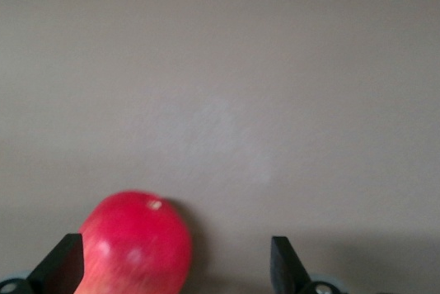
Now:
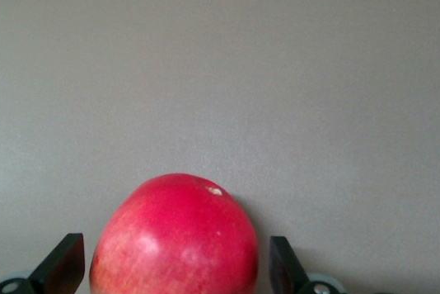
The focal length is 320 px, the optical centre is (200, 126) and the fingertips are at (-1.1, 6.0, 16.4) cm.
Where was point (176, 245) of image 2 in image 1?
[123, 249]
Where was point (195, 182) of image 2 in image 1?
[139, 199]
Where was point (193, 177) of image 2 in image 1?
[138, 195]
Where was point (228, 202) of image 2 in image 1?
[165, 212]
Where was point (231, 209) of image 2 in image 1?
[167, 217]
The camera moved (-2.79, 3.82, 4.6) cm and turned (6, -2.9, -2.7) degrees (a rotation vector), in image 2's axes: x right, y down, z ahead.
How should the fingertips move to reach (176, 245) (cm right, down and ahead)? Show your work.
In image 1: (123, 249)
Lens distortion: small
Corrected for the turn = (123, 249) rotated by (-6, 2.9, 2.7) degrees = (130, 284)
Disparity in x = 130 - 176 = -46 px
Pixels from centre = 130 - 200 = -70 px
Depth = (focal length · move right - pixels from centre · move ahead) / disparity = (320 · (-2.79) - (-70) · 4.6) / (-46) = (-892.8 - (-322)) / (-46) = -570.8 / (-46) = 12.4 cm
Right of the camera = (x - centre x) · depth / focal length = (176 - 200) · 12.4 / 320 = -0.9 cm
Down from the camera = (y - centre y) · depth / focal length = (245 - 126) · 12.4 / 320 = 4.6 cm
From the fingertips = (right, down, depth) - fingertips = (-0.9, 4.6, 12.4) - (-1.1, 6.0, 16.4) = (0.2, -1.4, -4.0) cm
Is that point where the fingertips would close? maybe
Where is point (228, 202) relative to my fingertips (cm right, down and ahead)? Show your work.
In image 1: (165, 212)
Lens distortion: small
Corrected for the turn = (165, 212) rotated by (-6, 2.9, 2.7) degrees = (175, 247)
Disparity in x = 175 - 228 = -53 px
Pixels from centre = 175 - 200 = -25 px
Depth = (focal length · move right - pixels from centre · move ahead) / disparity = (320 · (-2.79) - (-25) · 4.6) / (-53) = (-892.8 - (-115)) / (-53) = -777.8 / (-53) = 14.7 cm
Right of the camera = (x - centre x) · depth / focal length = (228 - 200) · 14.7 / 320 = 1.3 cm
Down from the camera = (y - centre y) · depth / focal length = (202 - 126) · 14.7 / 320 = 3.5 cm
From the fingertips = (right, down, depth) - fingertips = (1.3, 3.5, 14.7) - (-1.1, 6.0, 16.4) = (2.4, -2.5, -1.7) cm
Is that point where the fingertips would close? no
